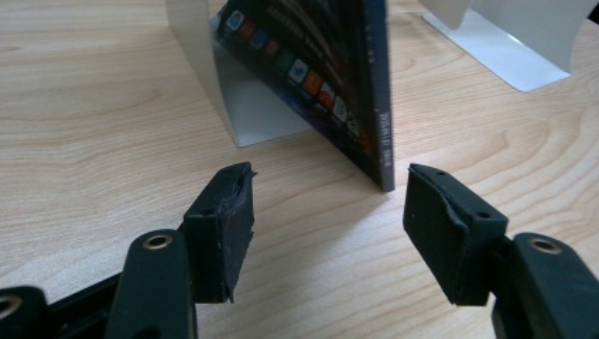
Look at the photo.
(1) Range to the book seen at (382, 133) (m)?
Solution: 0.125
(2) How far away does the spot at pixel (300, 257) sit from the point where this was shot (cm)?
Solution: 14.2
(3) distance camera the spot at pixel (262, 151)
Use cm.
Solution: 17.6
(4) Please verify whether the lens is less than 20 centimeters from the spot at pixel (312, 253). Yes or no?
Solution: Yes.
